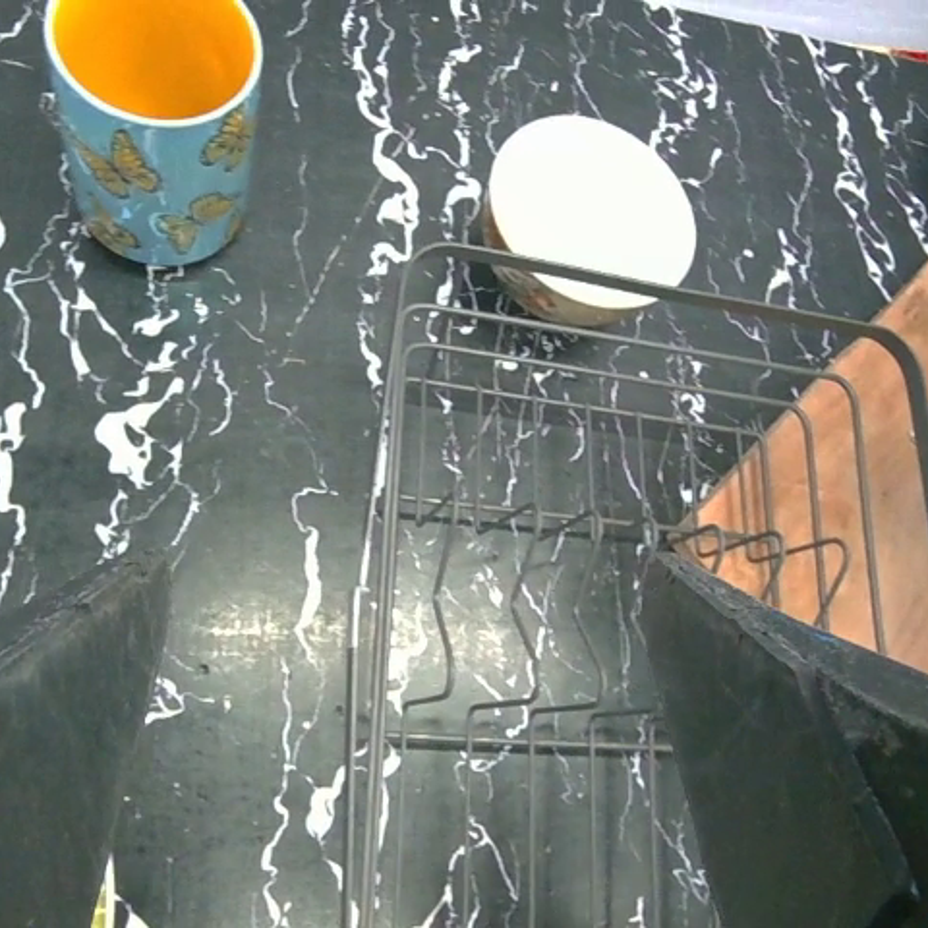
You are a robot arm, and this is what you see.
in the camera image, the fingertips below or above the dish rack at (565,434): Below
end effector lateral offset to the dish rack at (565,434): Right by 84mm
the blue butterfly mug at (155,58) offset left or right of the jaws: Left by 115mm
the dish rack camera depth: 459mm
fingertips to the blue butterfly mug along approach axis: 299mm
